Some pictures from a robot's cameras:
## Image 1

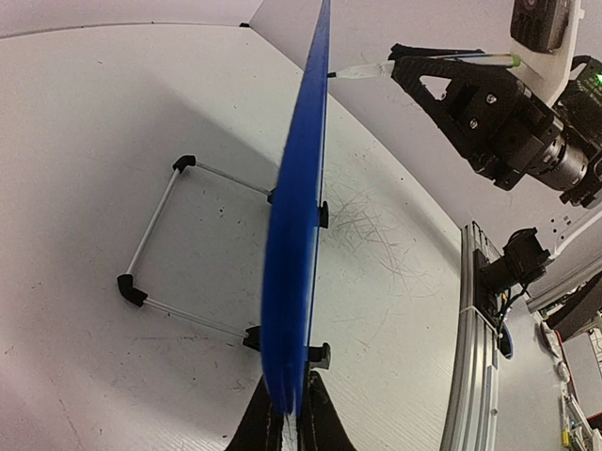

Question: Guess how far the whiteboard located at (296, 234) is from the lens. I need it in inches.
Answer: ~2.1 inches

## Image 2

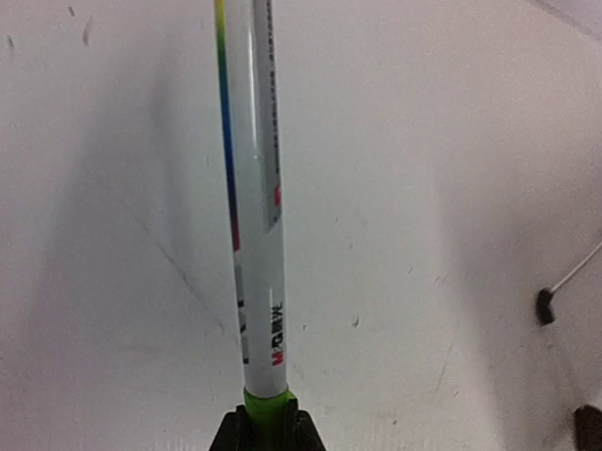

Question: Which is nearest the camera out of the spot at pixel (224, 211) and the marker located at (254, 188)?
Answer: the marker located at (254, 188)

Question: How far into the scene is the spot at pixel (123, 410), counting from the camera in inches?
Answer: ~6.3 inches

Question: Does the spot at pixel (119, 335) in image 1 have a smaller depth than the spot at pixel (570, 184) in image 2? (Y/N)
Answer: Y

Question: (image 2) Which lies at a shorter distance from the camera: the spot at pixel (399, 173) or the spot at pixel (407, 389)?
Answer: the spot at pixel (407, 389)

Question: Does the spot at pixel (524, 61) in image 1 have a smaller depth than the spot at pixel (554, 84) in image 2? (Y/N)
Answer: Y

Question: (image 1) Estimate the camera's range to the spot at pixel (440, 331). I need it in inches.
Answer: ~15.4 inches

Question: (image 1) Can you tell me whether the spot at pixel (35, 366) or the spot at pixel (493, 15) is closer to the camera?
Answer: the spot at pixel (35, 366)

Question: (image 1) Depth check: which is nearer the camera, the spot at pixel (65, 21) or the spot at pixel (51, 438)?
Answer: the spot at pixel (51, 438)

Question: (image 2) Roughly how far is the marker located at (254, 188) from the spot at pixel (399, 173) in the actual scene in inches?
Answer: ~6.7 inches

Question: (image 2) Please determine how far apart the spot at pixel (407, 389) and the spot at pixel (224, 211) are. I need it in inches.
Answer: ~5.5 inches

